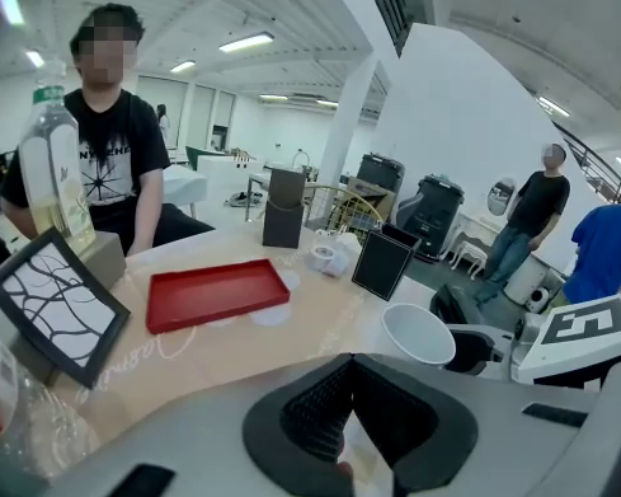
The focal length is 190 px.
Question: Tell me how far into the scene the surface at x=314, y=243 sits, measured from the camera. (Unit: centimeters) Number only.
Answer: 48.2

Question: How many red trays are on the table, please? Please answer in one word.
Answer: One

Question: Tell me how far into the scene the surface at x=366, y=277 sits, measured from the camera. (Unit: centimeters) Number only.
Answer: 34.5

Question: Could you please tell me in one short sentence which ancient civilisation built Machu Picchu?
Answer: Machu Picchu was built by the Inca civilisation.

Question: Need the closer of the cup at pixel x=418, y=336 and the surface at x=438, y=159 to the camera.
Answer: cup at pixel x=418, y=336

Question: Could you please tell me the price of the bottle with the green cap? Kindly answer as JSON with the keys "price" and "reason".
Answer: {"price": null, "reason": "The price can't be told from the photo."}

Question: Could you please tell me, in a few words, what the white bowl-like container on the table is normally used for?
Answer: Holding food or small items

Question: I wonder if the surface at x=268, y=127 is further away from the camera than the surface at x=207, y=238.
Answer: Yep.

